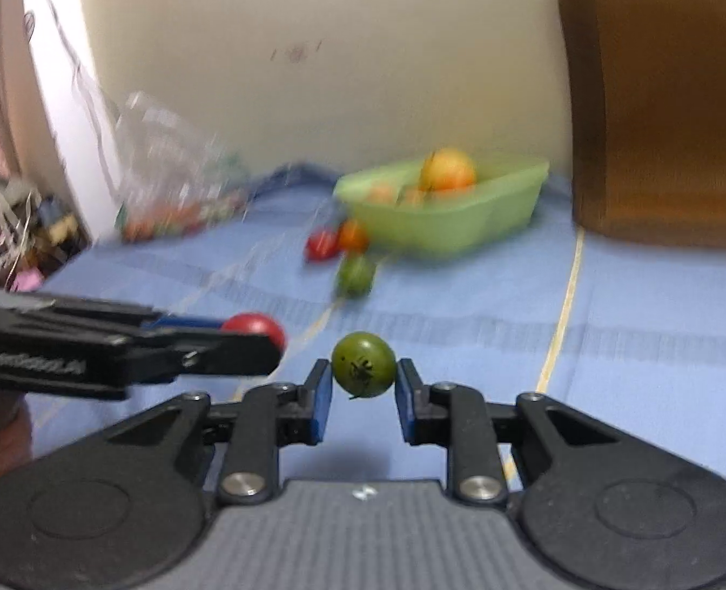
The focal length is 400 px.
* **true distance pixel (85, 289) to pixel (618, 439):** 55.7 centimeters
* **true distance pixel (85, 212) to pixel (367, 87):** 67.0 centimeters
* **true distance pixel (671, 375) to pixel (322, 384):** 17.0 centimeters
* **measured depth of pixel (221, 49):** 49.9 centimeters
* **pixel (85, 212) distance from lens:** 70.9 centimeters
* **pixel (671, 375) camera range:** 15.4 centimeters
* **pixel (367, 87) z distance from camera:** 44.4 centimeters
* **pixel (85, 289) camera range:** 43.6 centimeters
